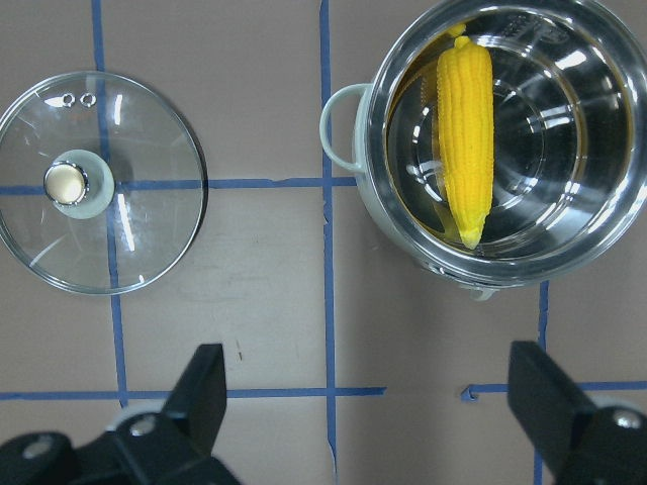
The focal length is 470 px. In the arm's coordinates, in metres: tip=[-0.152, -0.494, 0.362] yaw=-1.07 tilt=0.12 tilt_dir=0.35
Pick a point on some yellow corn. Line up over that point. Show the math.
Yellow corn: at (466, 105)
Going straight down, the gripper lands at: (344, 247)
Offset right in the picture ≈ 0.106 m
Offset up in the picture ≈ 0.132 m
Picture right, in the arm's axes = (cos(yaw), sin(yaw)) = (cos(-1.07), sin(-1.07)) = (0.480, -0.877)
Picture up, in the arm's axes = (-sin(yaw), cos(yaw)) = (0.877, 0.480)
Move = offset right × picture right + offset up × picture up = 0.106 × (0.480, -0.877) + 0.132 × (0.877, 0.480) = (0.167, -0.030) m
New position = tip + move = (-0.152, -0.494) + (0.167, -0.030) = (0.015, -0.524) m
Length of the move = √(0.167² + (-0.030)²) = 0.170 m
Lined up before the move (within 0.02 m)? 0.170 ≥ 0.02, so no
